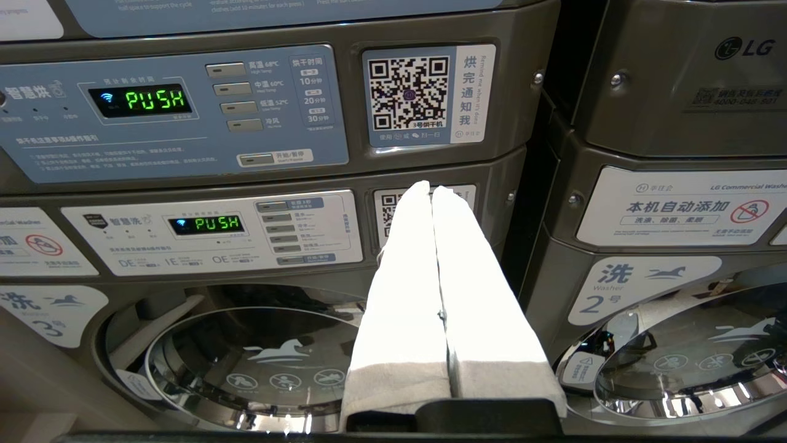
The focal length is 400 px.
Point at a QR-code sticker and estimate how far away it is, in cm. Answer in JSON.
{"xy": [408, 80], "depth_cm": 30.9}
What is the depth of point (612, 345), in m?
0.611
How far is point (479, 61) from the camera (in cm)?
30.2
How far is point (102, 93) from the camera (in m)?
0.296
